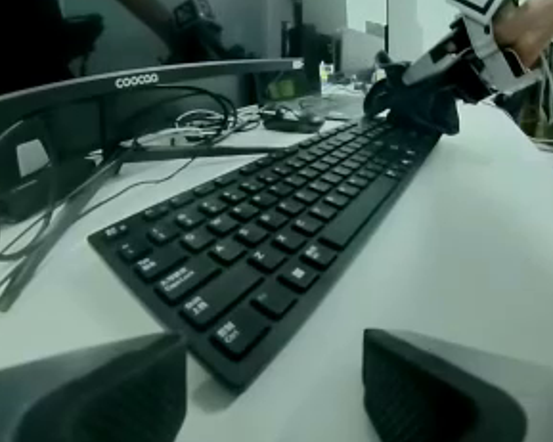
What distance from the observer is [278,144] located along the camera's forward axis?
0.404 m

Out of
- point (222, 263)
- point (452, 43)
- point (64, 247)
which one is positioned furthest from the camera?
point (452, 43)

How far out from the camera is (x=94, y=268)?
0.555ft

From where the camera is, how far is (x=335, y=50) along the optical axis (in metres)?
0.958

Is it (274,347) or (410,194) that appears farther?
(410,194)

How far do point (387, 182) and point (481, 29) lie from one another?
247 mm

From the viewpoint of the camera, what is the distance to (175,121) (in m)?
0.481

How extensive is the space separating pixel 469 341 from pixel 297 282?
8.7cm

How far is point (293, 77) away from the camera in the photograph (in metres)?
0.706

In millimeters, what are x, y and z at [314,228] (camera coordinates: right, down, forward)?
(23, 5, 169)

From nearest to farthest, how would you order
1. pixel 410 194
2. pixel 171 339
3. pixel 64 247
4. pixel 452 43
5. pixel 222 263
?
pixel 171 339, pixel 222 263, pixel 64 247, pixel 410 194, pixel 452 43

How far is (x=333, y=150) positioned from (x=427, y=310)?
0.637ft

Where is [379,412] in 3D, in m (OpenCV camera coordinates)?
(0.031, 0.059, 0.078)

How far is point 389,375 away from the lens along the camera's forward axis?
2.87 inches

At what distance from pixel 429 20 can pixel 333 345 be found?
10.921 feet

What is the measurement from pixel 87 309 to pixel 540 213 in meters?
0.360

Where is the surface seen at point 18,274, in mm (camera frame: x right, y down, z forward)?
(-168, 38, 152)

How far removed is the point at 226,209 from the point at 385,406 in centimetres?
14.0

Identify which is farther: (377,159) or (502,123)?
(502,123)

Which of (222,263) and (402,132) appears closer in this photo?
(222,263)

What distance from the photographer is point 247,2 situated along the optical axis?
313mm

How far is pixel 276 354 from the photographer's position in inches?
4.59

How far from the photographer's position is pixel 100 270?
0.168 metres
